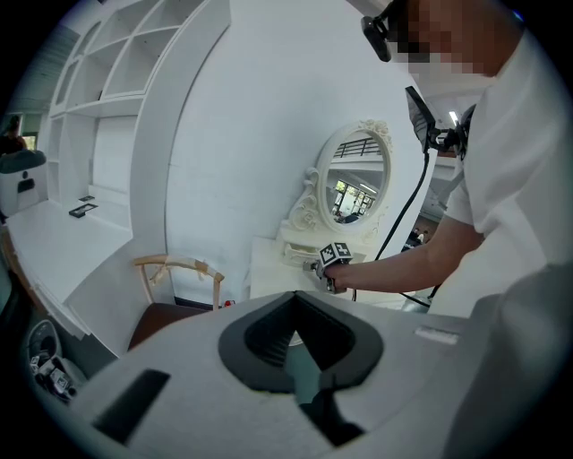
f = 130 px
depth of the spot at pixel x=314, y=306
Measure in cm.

8cm

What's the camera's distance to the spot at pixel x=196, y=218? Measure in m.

0.67m

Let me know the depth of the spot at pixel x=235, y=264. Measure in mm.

832mm

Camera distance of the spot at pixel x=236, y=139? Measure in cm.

57cm

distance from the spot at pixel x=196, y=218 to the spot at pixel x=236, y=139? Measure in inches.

19in

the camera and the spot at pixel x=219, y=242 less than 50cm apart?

no

